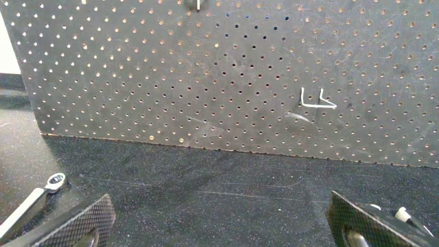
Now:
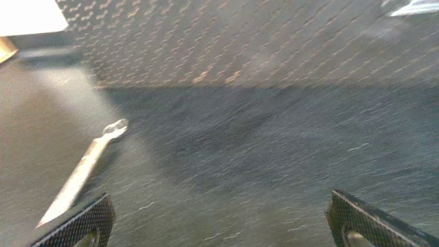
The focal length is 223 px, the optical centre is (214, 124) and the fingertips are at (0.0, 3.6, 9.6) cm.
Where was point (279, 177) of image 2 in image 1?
[217, 234]
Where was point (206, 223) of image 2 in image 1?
out of view
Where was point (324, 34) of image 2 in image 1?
[260, 112]
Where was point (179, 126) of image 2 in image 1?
[127, 181]
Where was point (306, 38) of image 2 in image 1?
[246, 113]
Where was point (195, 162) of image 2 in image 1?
[142, 216]
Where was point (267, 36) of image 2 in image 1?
[215, 108]
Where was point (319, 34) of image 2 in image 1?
[256, 111]
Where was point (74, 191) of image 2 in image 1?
out of view
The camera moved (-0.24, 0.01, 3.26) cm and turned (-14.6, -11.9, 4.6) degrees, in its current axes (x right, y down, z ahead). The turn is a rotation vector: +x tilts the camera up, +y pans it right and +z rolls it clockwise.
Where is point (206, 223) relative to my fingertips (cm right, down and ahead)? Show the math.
Match in image 1: out of view, so can't triangulate
Estimated depth ≈ 20.3 cm
Right of the camera = (x - centre x) * depth / focal length = (206 - 214) * 20.3 / 223 = -0.7 cm
Down from the camera = (y - centre y) * depth / focal length = (223 - 124) * 20.3 / 223 = 9.0 cm
From the fingertips = (right, down, depth) - fingertips = (-0.7, 9.0, 20.3) - (0.0, 3.6, 9.6) = (-0.7, 5.4, 10.7) cm
Between the fingers? no
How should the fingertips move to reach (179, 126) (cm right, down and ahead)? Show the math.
Match in image 1: (127, 181)
Lens distortion: small
Without the rotation = (127, 181) rotated by (14.6, 11.9, -4.6) degrees = (181, 126)
Shift in x = 181 - 179 = 2 px, too small to triangulate
Estimated depth ≈ 30.1 cm
Right of the camera = (x - centre x) * depth / focal length = (179 - 214) * 30.1 / 223 = -4.7 cm
Down from the camera = (y - centre y) * depth / focal length = (126 - 124) * 30.1 / 223 = 0.3 cm
From the fingertips = (right, down, depth) - fingertips = (-4.7, 0.3, 30.1) - (0.0, 3.6, 9.6) = (-4.7, -3.3, 20.5) cm
Between the fingers? no
